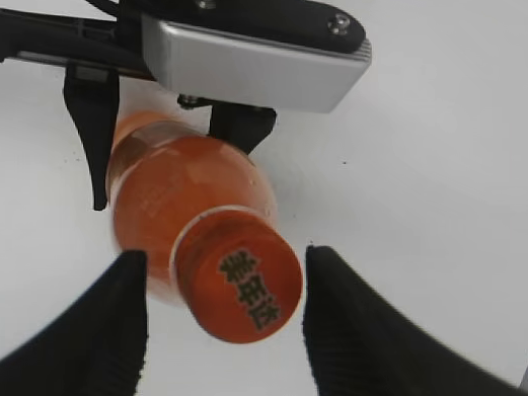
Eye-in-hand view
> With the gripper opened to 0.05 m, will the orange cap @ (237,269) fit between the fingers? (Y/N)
Y
